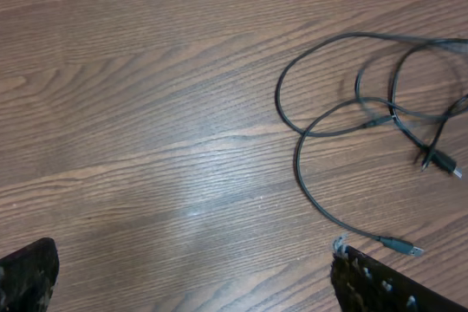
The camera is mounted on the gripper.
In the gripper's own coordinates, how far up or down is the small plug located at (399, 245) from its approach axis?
Down by 16.4 cm.
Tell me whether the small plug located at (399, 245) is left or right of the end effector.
Right.
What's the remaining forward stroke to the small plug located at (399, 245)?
17.6 cm.
